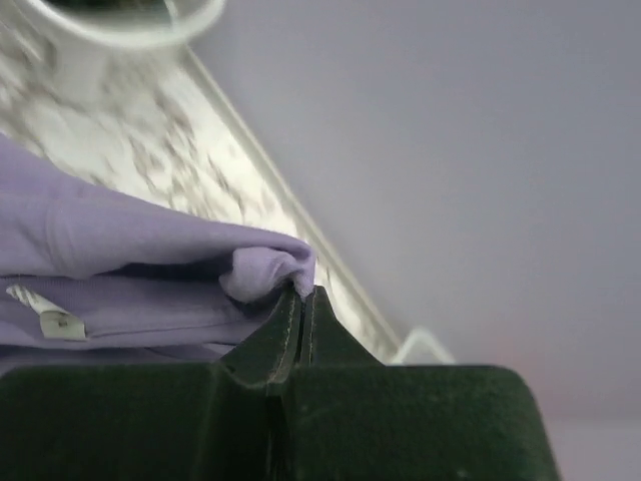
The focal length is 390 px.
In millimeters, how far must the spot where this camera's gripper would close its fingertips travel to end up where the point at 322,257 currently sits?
569

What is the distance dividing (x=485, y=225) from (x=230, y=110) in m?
0.48

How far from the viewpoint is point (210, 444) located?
0.04 m

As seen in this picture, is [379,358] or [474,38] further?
[379,358]

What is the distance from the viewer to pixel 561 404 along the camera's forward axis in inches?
23.46

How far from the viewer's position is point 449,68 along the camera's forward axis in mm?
480

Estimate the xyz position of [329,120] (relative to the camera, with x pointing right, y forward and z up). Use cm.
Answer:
(0.9, 62.0, 19.2)

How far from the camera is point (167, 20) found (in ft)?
1.83

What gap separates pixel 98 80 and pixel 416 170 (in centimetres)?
43.1

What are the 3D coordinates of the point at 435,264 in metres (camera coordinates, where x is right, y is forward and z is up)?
(0.176, 0.620, -0.034)

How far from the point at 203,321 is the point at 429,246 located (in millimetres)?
492

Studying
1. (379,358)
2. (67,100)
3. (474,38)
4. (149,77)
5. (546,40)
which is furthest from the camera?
(379,358)

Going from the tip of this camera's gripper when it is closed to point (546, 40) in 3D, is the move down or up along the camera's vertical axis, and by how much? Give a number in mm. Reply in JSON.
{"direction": "up", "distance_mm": 232}

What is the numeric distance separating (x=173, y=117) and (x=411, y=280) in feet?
1.56

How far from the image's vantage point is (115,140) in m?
0.56

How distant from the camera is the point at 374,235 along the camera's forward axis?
668 mm

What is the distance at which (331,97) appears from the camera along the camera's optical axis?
59.9 cm

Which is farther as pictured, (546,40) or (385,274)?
(385,274)

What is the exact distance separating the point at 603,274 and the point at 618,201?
0.10 metres

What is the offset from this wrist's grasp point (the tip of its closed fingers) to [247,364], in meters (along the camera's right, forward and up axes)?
(-0.009, -0.072, -0.004)

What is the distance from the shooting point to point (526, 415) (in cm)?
3.1

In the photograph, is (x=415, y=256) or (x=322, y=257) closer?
(x=415, y=256)

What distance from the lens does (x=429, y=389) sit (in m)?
0.03

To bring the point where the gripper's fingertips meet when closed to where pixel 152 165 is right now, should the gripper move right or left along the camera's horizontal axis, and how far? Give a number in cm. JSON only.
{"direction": "left", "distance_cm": 24.9}

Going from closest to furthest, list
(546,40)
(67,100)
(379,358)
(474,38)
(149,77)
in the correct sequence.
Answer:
(546,40), (474,38), (67,100), (149,77), (379,358)

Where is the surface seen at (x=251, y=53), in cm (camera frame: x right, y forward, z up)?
(-11.9, 65.3, 31.5)

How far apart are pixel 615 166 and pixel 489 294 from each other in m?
0.24
